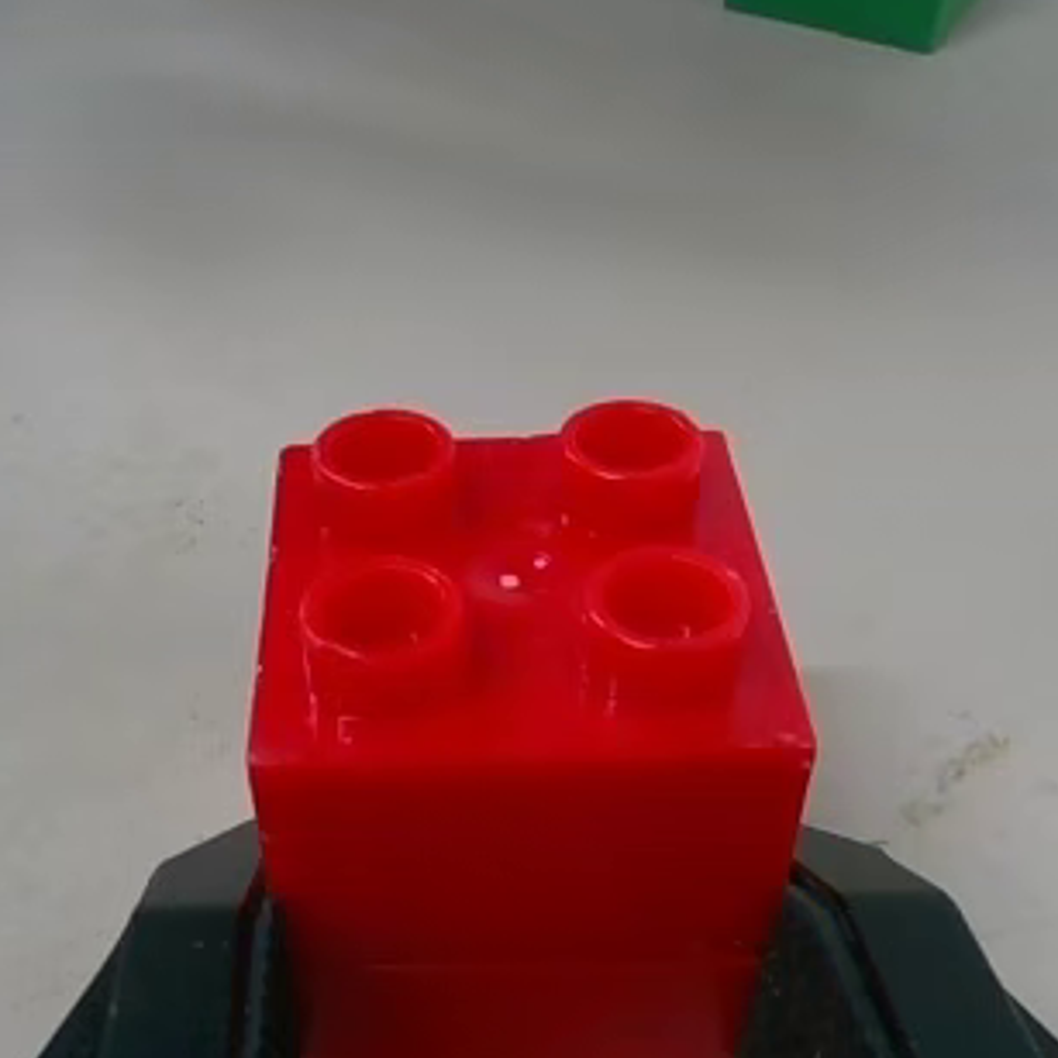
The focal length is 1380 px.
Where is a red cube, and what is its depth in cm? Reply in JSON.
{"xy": [529, 721], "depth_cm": 7.4}
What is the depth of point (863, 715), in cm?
11.5
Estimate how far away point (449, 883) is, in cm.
7.8
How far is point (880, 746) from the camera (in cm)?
11.3
